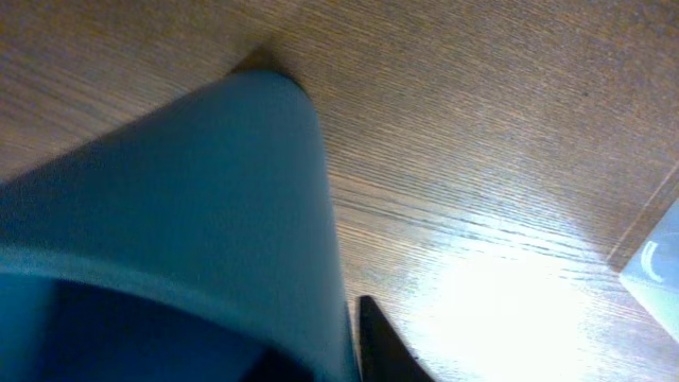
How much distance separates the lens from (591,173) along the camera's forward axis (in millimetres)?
218

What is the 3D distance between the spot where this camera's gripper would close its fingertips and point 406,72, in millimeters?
143

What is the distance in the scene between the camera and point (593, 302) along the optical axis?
0.27 metres

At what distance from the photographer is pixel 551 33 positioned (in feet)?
0.60

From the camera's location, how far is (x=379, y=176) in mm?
218

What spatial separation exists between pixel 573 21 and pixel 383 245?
16.9 centimetres

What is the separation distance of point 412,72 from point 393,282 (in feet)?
0.48

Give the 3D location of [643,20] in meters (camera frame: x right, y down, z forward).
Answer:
(0.160, -0.090, 0.180)

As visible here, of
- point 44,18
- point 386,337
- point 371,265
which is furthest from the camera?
point 371,265

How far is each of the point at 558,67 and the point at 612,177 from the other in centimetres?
8.6

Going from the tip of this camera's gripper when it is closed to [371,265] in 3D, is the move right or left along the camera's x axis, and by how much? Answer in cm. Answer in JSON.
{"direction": "right", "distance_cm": 2.4}

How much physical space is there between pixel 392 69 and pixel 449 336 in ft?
0.71

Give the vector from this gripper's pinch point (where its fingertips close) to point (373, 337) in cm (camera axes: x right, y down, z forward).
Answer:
(0.8, -0.5, -2.7)

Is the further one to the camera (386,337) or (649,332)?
(649,332)

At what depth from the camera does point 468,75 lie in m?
0.19

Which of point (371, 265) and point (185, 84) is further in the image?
point (371, 265)

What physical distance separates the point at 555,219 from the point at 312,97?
181 millimetres

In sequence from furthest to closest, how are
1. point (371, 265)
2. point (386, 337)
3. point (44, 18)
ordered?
point (371, 265)
point (44, 18)
point (386, 337)

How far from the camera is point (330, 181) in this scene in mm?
219

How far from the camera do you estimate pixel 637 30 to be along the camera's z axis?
182 millimetres

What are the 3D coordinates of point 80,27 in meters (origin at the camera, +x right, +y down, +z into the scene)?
(-0.137, -0.087, 0.180)

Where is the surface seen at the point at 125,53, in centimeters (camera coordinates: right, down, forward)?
(-11.6, -7.5, 18.5)

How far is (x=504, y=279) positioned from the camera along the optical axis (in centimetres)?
25.4

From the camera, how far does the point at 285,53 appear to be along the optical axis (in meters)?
0.19

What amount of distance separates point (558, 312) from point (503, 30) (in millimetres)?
219

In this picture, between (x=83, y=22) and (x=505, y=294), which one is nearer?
(x=83, y=22)

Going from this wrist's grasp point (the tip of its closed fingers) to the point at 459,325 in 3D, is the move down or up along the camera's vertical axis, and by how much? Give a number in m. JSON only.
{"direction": "down", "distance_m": 0.073}
